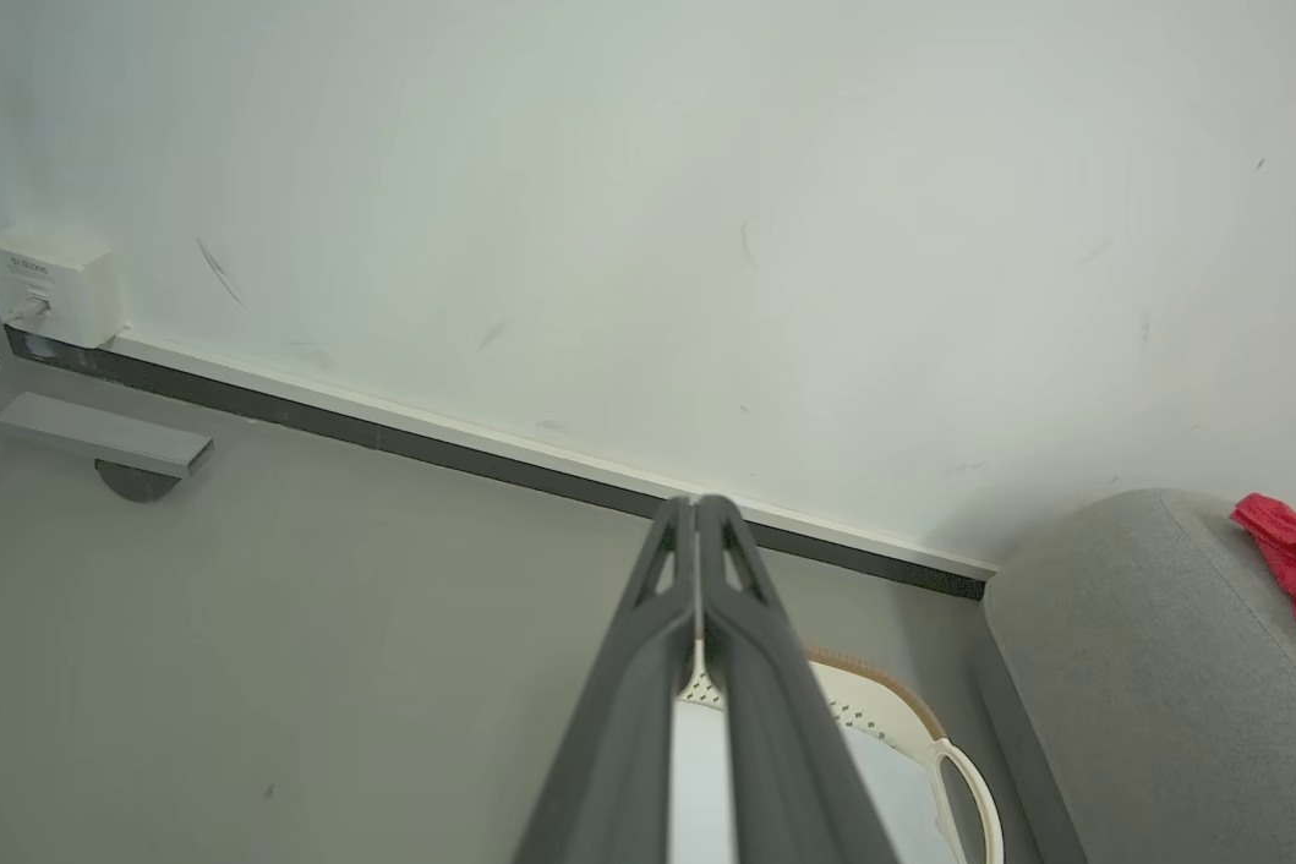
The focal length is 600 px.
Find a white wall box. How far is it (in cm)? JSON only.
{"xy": [52, 282], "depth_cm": 52.2}
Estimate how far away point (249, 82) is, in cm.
46.8
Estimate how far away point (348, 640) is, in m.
0.527
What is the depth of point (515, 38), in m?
0.453
